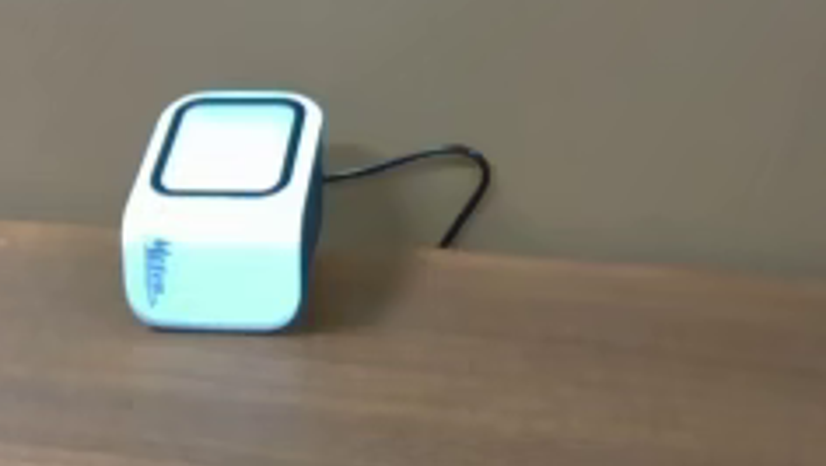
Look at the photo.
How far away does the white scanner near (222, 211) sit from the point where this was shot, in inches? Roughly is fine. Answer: 22
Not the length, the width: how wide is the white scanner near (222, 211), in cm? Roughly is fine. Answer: 9
